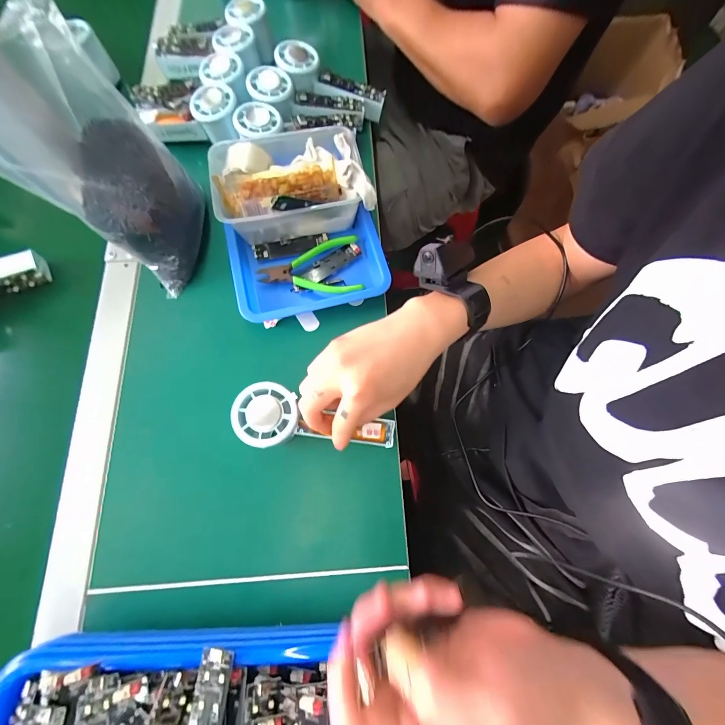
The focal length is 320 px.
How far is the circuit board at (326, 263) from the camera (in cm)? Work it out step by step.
Opposite edges: (308, 280), (358, 245)
Physical size parallel to the image plane ≈ 7.4 cm
Apparent size = sqrt((358 - 308)^2 + (280 - 245)^2) = 61 px
Distance from the camera = focal length * physical size / apparent size = 320 * 7.4 / 61 = 38.8 cm
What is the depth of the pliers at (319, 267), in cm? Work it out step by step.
Opposite edges: (258, 271), (359, 254)
Physical size parallel to the image plane ≈ 12.1 cm
Apparent size = sqrt((359 - 258)^2 + (271 - 254)^2) = 102 px
Distance from the camera = focal length * physical size / apparent size = 320 * 12.1 / 102 = 38.0 cm
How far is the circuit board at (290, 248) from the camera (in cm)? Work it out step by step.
Opposite edges: (253, 252), (327, 239)
Physical size parallel to the image plane ≈ 9.3 cm
Apparent size = sqrt((327 - 253)^2 + (252 - 239)^2) = 75 px
Distance from the camera = focal length * physical size / apparent size = 320 * 9.3 / 75 = 39.7 cm
